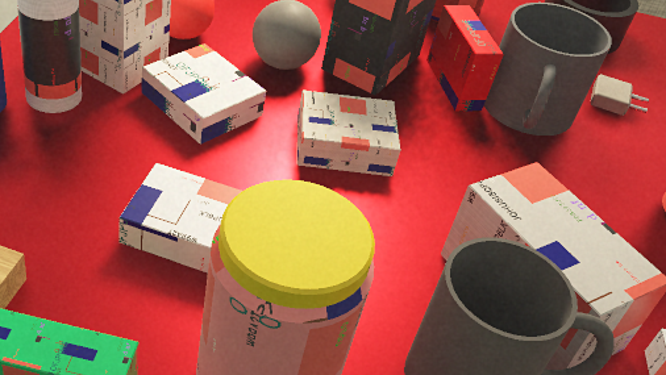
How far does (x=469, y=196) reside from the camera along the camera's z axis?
23.19 inches

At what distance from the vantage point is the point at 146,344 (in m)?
0.52

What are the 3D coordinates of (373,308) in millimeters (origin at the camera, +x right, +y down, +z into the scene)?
(28, 87, 584)

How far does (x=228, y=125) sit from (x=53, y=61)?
0.519ft

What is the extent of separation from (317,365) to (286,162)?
275mm

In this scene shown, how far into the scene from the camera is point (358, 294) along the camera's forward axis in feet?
1.38

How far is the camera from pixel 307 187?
17.56 inches

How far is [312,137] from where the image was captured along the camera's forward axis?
2.176ft

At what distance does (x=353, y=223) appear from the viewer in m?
0.43

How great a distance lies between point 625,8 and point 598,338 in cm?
52.5

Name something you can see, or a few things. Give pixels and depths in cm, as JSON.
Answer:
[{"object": "charger", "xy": [615, 95], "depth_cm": 81.9}, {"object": "bottle", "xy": [49, 21], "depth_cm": 61.2}]

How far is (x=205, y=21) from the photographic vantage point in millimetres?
769

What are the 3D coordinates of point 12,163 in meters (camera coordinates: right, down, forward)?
(-0.258, -0.019, 0.620)

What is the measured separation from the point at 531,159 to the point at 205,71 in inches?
11.97

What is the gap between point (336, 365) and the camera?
0.45m
